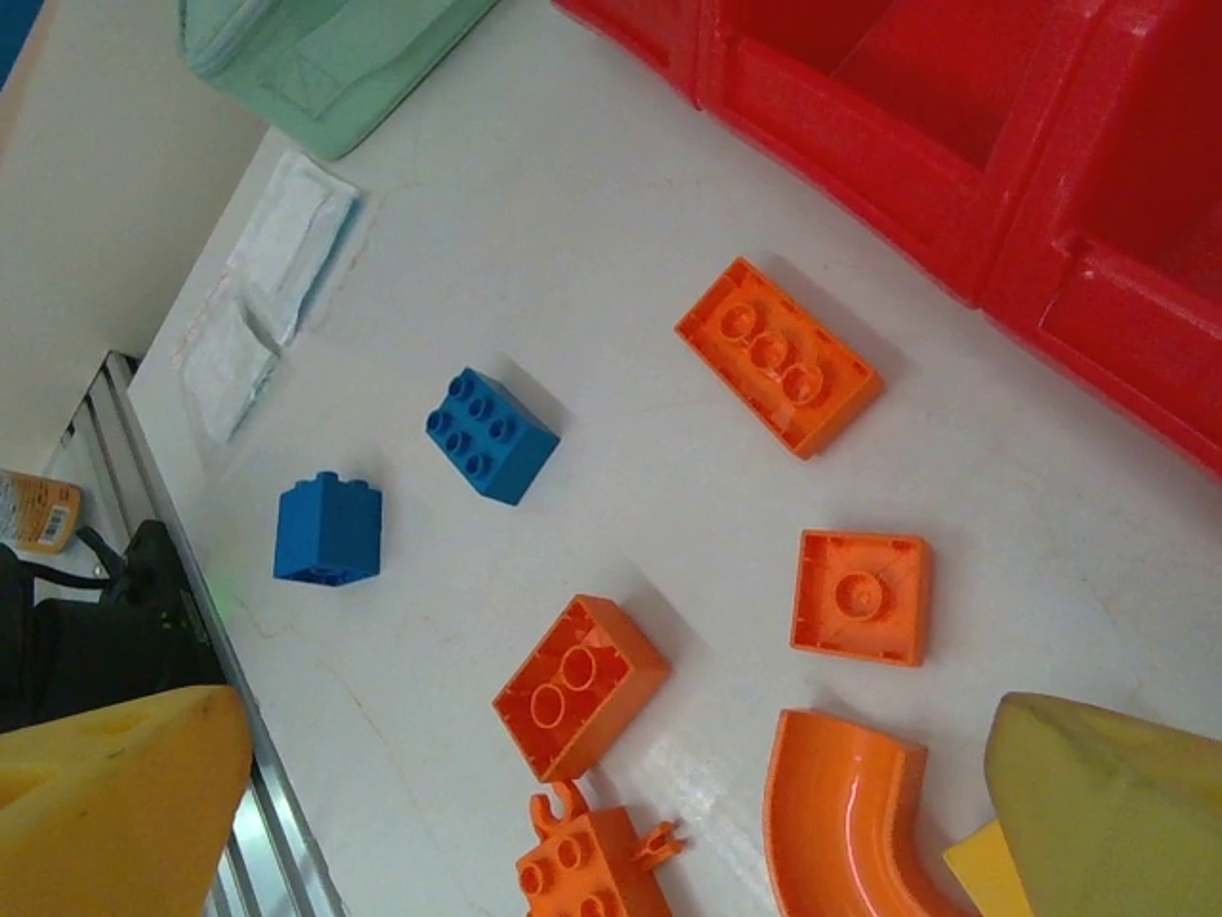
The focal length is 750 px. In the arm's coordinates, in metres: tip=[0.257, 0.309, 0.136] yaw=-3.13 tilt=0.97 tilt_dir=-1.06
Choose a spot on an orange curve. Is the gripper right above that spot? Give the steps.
Orange curve: pixel (841, 810)
Going straight down, the gripper lands at: (888, 725)
Error right in the image ~ -0.012 m
Error up in the image ~ -0.019 m
Image right, in the arm's axes = (cos(yaw), sin(yaw)) = (cos(-3.13), sin(-3.13)) = (-1.000, -0.012)
Image up, in the arm's axes = (-sin(yaw), cos(yaw)) = (0.012, -1.000)
Move = error right * image right + error up * image up = -0.012 * (-1.000, -0.012) + (-0.019) * (0.012, -1.000) = (0.012, 0.019) m
New position = tip + move = (0.257, 0.309) + (0.012, 0.019) = (0.269, 0.328) m
Distance to move = sqrt(0.012**2 + 0.019**2) = 0.022 m
Lined up (within 0.02 m)? 0.022 >= 0.02, so no
